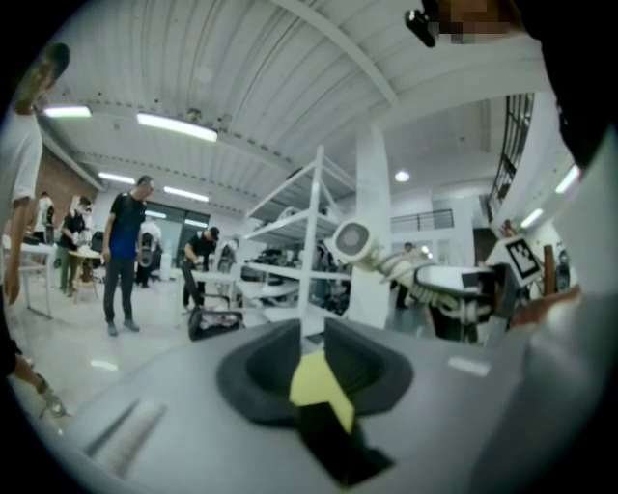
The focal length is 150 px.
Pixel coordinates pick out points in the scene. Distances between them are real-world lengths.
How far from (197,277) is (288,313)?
4.656 ft

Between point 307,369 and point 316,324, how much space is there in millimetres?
639

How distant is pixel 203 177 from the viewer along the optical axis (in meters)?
2.925

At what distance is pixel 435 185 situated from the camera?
509.9 centimetres

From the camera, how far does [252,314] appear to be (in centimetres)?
220.8

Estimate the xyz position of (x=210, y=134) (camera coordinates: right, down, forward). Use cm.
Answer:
(-127.4, -143.8, 134.6)

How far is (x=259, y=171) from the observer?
9.098ft

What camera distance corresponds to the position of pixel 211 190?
328.7 cm

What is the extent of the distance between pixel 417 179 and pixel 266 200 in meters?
6.863

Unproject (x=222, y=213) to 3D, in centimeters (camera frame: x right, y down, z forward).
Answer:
(-314.1, -122.0, 466.6)

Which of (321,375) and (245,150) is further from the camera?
(245,150)

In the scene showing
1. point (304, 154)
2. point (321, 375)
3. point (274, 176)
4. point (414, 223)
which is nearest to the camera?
point (321, 375)

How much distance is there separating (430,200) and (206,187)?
27.569 feet

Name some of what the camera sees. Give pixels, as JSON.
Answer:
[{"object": "hair dryer", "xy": [351, 242]}]

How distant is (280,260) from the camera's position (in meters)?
1.961

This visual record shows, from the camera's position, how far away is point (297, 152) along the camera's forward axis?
7.224 ft

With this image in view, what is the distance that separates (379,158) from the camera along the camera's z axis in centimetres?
117.8

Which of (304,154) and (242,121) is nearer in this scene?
(242,121)
